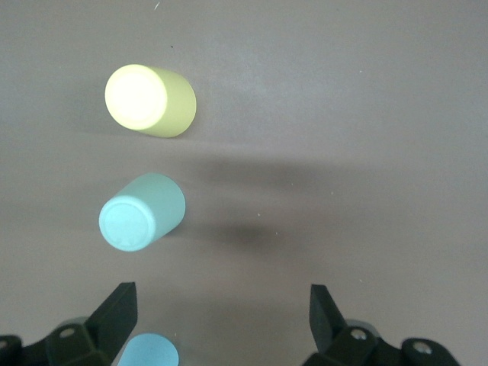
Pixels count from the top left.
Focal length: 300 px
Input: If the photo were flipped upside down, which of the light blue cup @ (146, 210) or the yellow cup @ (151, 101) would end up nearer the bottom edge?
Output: the yellow cup
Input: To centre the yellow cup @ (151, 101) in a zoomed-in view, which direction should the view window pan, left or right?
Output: left
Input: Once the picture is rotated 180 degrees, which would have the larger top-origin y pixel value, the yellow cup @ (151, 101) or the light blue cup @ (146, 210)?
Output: the yellow cup
